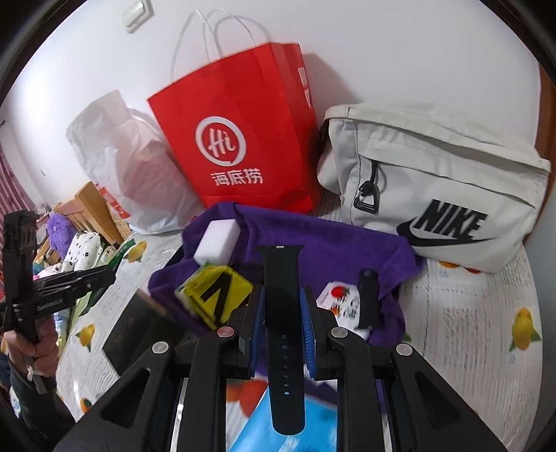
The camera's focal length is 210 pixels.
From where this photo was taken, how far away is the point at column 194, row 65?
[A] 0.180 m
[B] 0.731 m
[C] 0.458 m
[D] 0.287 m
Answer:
[D]
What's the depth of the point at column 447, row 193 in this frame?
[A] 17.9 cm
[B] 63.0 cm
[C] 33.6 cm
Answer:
[A]
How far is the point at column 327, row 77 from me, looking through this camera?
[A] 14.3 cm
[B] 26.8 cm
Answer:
[B]
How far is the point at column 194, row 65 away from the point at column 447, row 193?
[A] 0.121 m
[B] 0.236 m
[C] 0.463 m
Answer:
[C]
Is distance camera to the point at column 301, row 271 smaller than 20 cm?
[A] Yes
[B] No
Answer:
[B]
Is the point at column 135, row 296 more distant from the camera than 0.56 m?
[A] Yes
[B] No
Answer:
[B]
